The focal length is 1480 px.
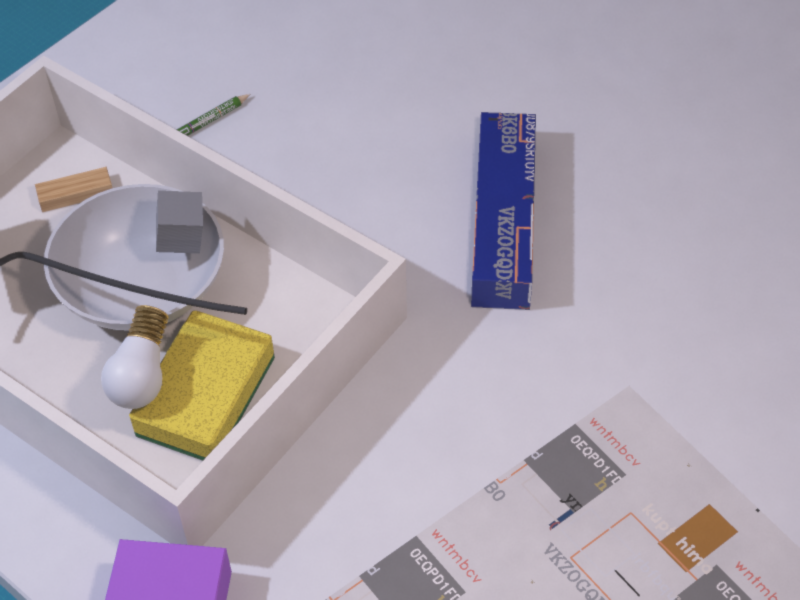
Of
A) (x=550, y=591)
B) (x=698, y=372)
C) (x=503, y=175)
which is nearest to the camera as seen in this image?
(x=550, y=591)

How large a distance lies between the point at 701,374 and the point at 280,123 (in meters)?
0.433

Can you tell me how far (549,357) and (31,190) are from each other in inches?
18.28

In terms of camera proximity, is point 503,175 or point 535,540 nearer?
point 535,540

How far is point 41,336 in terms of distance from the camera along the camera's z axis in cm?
116.4

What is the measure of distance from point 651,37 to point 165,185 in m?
0.467

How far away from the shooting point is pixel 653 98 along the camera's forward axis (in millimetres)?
1313

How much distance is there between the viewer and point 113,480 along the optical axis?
3.402 feet

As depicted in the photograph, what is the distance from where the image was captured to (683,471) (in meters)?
1.084

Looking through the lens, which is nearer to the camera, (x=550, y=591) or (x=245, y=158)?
(x=550, y=591)

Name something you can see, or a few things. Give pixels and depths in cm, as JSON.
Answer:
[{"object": "box", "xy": [504, 212], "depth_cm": 118.8}, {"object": "sponge", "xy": [204, 385], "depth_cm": 109.7}]

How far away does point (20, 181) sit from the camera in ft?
4.141

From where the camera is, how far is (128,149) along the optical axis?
49.29 inches

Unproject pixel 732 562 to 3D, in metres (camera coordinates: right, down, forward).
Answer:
(0.234, 0.185, 1.039)

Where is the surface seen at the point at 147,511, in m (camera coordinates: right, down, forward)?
(-0.177, 0.149, 1.037)

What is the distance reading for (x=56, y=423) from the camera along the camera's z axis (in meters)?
1.029

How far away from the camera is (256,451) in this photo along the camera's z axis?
1.053 m

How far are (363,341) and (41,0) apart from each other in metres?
1.386
